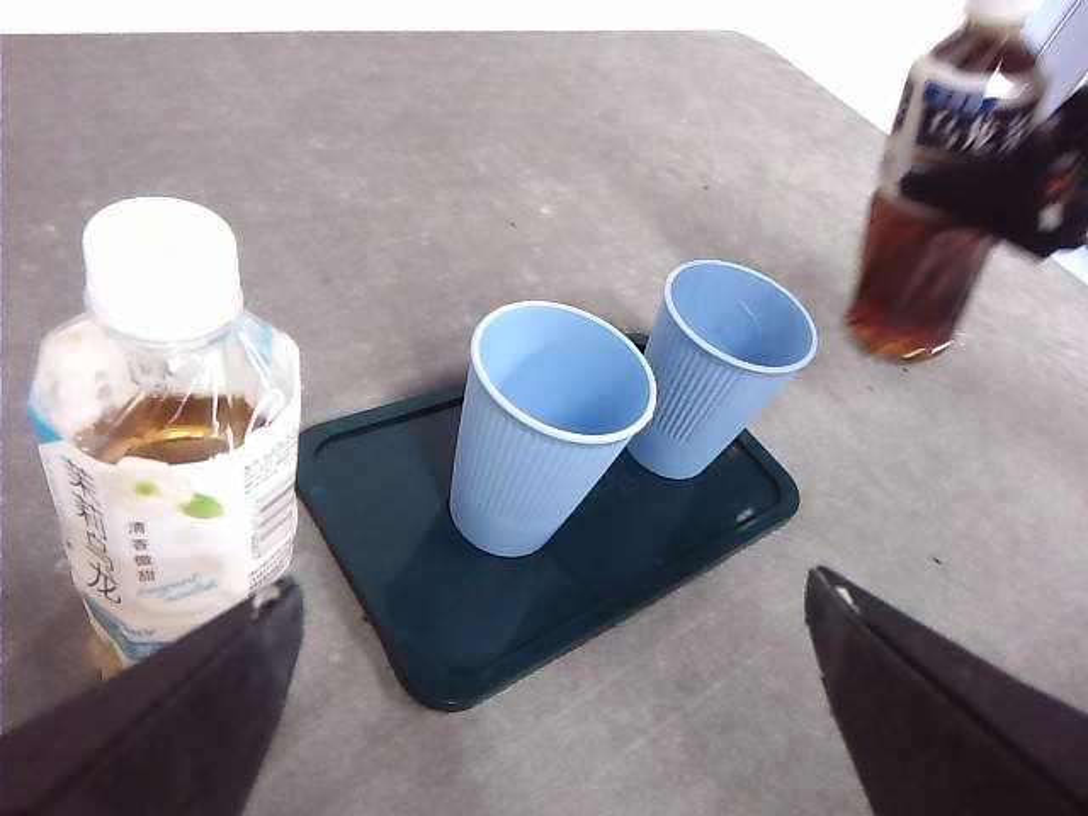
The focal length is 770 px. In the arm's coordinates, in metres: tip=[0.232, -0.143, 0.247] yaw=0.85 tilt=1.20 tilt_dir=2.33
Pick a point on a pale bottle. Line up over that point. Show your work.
Pale bottle: pixel (162, 427)
Going straight down, the gripper lands: below the picture
Error right in the picture ≈ -0.085 m
Error up in the picture ≈ 0.059 m
Picture right, in the arm's axes = (cos(yaw), sin(yaw)) = (cos(0.85), sin(0.85)) = (0.660, 0.751)
Picture up, in the arm's axes = (-sin(yaw), cos(yaw)) = (-0.751, 0.660)
Move = error right × picture right + error up × picture up = -0.085 × (0.660, 0.751) + 0.059 × (-0.751, 0.660) = (-0.100, -0.025) m
New position = tip + move = (0.232, -0.143) + (-0.100, -0.025) = (0.132, -0.168) m
Distance to move = √((-0.100)² + (-0.025)²) = 0.103 m
Lined up to begin with (within 0.02 m)? 0.103 ≥ 0.02, so no
